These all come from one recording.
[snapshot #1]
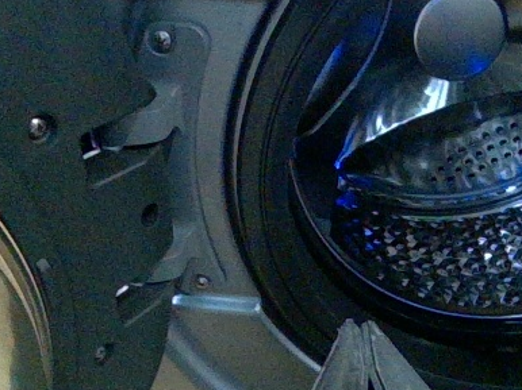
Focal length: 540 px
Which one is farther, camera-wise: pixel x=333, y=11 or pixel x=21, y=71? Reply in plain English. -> Pixel x=333, y=11 is further.
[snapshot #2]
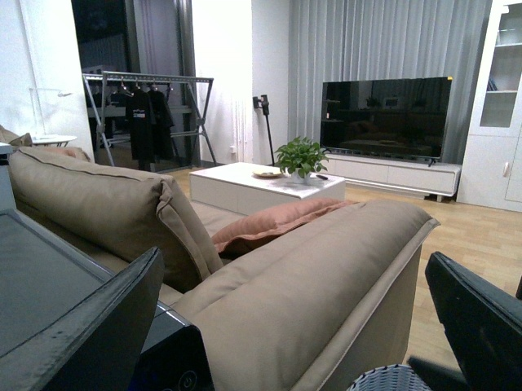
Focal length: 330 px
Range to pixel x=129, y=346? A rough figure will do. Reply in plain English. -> Close to 0.08 m.
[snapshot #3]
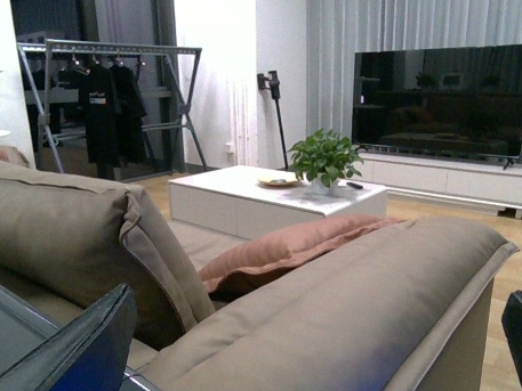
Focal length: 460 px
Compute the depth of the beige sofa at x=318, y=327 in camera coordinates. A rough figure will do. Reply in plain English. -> It's about 0.55 m away.
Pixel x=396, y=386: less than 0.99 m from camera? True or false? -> true
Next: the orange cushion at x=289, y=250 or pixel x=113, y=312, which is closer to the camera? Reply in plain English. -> Pixel x=113, y=312 sits closer.
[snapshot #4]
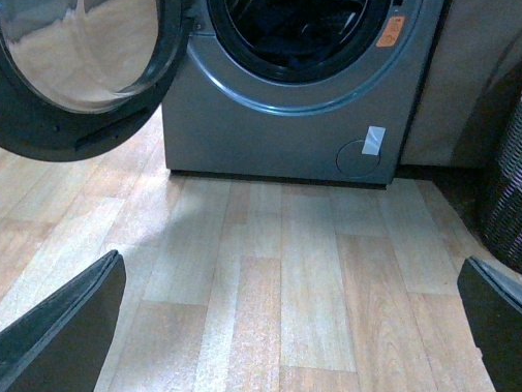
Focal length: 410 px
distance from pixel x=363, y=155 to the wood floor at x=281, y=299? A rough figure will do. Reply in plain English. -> 0.45 m
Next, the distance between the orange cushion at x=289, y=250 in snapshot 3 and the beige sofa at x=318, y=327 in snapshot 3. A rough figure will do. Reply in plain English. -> Around 0.45 m.
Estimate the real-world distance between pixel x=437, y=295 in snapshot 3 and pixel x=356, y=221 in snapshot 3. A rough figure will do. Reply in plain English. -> Close to 0.45 m.
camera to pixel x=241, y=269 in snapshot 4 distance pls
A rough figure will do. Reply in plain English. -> Roughly 0.86 m from the viewpoint.
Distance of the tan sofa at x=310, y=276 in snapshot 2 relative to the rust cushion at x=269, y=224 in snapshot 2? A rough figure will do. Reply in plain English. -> The distance is about 0.45 m.
